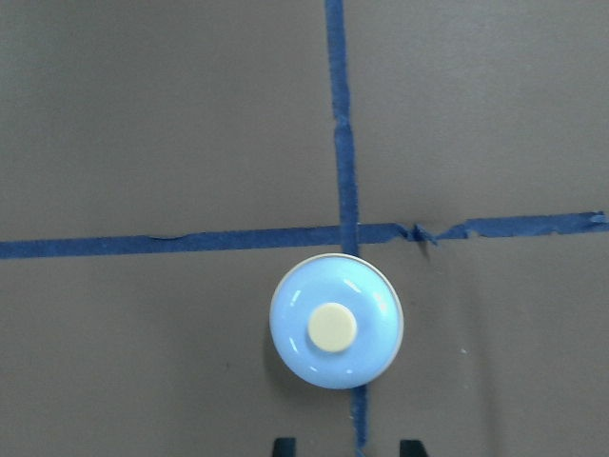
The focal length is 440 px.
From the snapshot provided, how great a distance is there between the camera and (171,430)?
23.1 centimetres

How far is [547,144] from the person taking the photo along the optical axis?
226 mm

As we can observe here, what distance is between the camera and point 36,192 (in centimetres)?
25.4

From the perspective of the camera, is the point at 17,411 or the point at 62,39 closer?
the point at 17,411

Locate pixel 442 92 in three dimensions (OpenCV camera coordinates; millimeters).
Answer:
(73, -72, 235)

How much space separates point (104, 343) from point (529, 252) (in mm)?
229

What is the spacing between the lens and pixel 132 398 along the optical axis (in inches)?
9.25

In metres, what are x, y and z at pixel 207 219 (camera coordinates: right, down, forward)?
(-0.054, -0.004, 0.242)

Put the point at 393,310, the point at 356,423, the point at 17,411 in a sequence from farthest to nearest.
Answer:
1. the point at 17,411
2. the point at 356,423
3. the point at 393,310

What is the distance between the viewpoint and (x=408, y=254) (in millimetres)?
228

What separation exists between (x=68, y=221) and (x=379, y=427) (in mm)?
203

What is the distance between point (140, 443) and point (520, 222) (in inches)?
9.00

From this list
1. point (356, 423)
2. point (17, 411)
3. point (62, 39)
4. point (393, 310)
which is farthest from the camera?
point (62, 39)

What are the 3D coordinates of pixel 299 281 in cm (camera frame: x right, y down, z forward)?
(-0.3, 2.5, 20.1)

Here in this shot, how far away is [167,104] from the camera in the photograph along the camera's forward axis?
252 mm

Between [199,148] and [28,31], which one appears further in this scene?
[28,31]

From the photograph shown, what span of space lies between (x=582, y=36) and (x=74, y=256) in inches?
11.83

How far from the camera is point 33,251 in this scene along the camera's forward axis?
0.25m

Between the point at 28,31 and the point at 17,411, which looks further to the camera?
the point at 28,31

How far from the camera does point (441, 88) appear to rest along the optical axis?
0.774 feet

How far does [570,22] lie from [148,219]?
0.25 metres

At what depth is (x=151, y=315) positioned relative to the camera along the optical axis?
23.9cm
